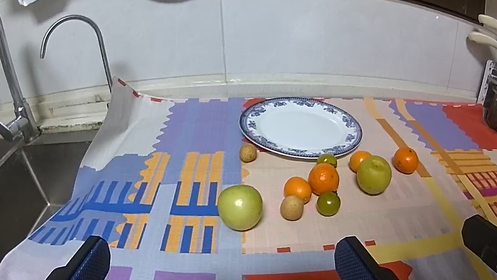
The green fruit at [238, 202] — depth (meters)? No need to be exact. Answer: Somewhere near 0.28 meters.
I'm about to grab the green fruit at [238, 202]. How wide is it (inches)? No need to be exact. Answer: Probably around 2 inches.
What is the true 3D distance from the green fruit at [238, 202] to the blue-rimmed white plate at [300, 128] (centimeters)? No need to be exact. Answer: Roughly 25 centimeters in a straight line.
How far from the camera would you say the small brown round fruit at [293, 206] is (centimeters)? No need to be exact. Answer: Depth: 29 centimeters.
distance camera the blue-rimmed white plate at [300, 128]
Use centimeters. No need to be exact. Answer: Estimated at 47 centimeters.
